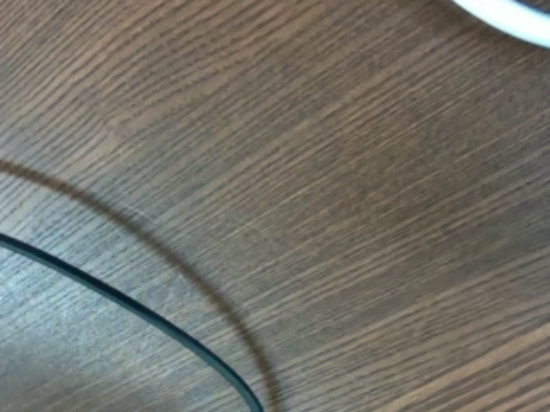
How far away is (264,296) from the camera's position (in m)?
0.186

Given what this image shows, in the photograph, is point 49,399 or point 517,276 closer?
point 517,276

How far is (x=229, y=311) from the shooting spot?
188 mm

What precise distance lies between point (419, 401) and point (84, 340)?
122 millimetres

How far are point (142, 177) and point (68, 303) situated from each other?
5.7 cm

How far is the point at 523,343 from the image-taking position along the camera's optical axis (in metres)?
0.174

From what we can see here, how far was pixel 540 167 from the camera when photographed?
16.7 centimetres

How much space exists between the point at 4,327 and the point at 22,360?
1.5 centimetres

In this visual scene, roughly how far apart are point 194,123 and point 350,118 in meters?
0.051

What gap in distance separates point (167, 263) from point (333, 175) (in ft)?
0.213

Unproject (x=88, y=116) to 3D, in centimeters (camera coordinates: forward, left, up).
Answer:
(18.9, 6.5, 3.1)

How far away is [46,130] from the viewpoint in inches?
7.56

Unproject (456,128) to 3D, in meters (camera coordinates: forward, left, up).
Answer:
(0.170, -0.054, 0.023)

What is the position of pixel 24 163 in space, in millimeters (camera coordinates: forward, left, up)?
(195, 92, 15)

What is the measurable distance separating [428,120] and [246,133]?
5.6 cm

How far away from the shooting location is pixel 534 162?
0.167 m

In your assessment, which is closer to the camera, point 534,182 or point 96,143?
point 534,182

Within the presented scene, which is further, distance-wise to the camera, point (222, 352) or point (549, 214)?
point (222, 352)

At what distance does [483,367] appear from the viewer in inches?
6.95

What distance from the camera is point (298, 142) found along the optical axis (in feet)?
0.583

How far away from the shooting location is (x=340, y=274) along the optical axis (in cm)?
18.0
